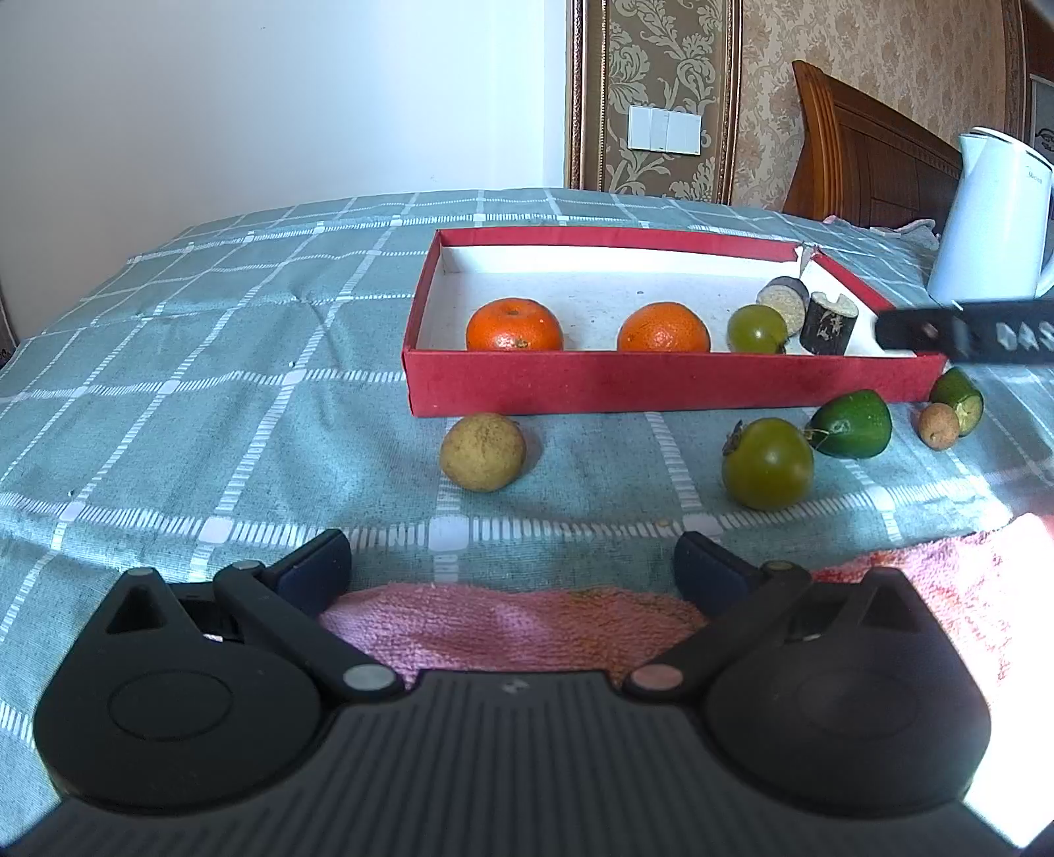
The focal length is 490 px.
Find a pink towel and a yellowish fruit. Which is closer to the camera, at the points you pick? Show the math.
Pink towel: pixel (514, 620), depth ≈ 11.7 cm
Yellowish fruit: pixel (483, 452), depth ≈ 16.6 cm
Compare the depths: 11.7 < 16.6
Closer: pink towel
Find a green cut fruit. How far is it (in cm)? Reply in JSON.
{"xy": [852, 422], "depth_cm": 17.8}
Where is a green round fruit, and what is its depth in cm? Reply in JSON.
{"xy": [756, 328], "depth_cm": 24.0}
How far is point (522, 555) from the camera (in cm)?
15.3
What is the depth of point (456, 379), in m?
0.200
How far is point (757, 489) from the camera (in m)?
0.157
